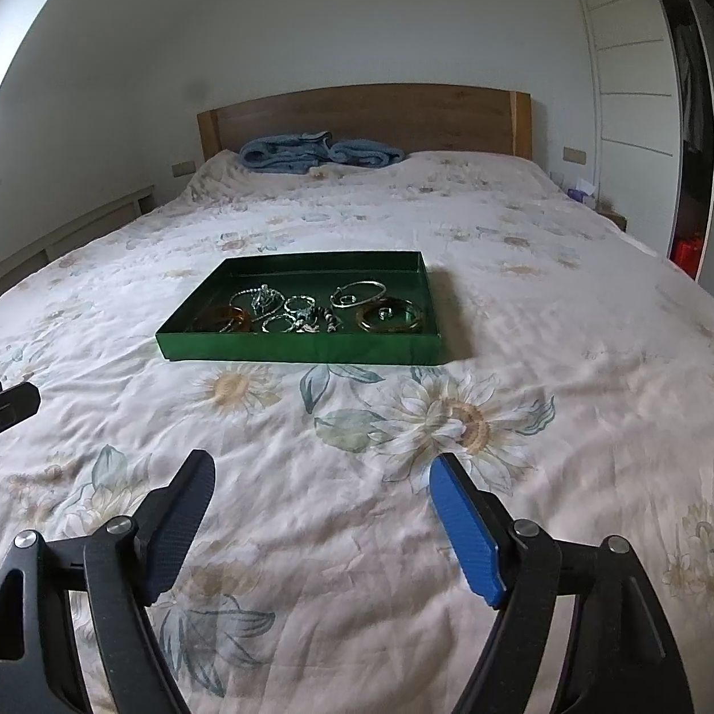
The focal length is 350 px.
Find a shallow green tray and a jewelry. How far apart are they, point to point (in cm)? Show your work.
Shallow green tray: pixel (315, 275), depth ≈ 51.0 cm
Jewelry: pixel (341, 301), depth ≈ 43.3 cm
Difference in the image plane ≈ 6.2 cm
Depth difference = 51.0 − 43.3 = 7.7 cm
Straight-line distance = √(difference in the image plane² + depth difference²) = √(6.2² + 7.7²) = 9.9 cm
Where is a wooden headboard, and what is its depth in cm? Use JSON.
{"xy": [411, 118], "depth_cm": 146.1}
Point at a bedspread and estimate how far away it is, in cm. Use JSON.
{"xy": [598, 394], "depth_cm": 25.2}
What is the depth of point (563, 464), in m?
0.208
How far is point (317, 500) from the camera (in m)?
0.221
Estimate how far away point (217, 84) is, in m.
1.510
